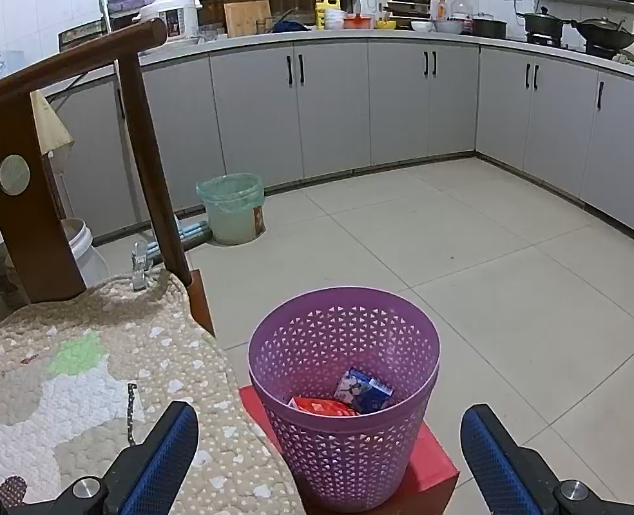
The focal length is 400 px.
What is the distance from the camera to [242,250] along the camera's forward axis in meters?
1.487

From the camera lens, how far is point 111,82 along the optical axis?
134.2 centimetres

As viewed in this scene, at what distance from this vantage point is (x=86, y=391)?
359 millimetres

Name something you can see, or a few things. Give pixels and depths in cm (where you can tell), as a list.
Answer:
- flat red box [426, 484]: 50.1 cm
- pale green bin [230, 208]: 143.5 cm
- cushion [77, 408]: 33.8 cm
- grey cupboards [400, 107]: 196.7 cm
- purple basket [342, 408]

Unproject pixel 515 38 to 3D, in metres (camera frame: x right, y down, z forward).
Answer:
(1.329, -1.545, 2.179)

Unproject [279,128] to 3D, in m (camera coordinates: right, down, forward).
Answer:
(-0.173, -0.600, 1.769)

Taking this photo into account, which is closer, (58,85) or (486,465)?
(486,465)

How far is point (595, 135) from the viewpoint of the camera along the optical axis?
1466 millimetres

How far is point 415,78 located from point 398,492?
1.964m

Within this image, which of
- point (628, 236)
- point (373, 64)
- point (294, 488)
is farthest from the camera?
point (373, 64)

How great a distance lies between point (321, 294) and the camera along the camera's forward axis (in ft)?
1.672

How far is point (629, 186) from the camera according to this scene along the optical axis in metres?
1.365

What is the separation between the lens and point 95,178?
150.1cm

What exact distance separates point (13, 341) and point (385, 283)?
3.425 ft

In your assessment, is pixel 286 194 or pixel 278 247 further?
pixel 286 194

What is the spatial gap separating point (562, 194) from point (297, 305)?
192.0 cm

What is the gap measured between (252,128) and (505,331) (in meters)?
1.339

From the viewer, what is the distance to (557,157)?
1731mm
